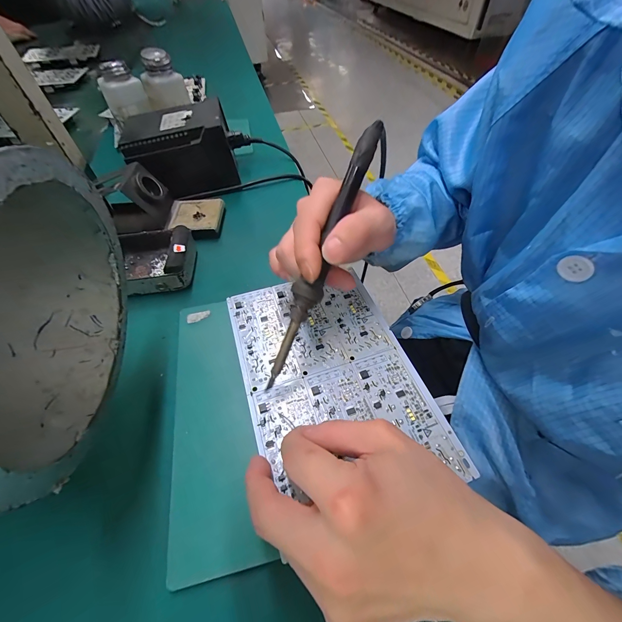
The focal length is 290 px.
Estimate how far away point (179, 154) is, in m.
0.391
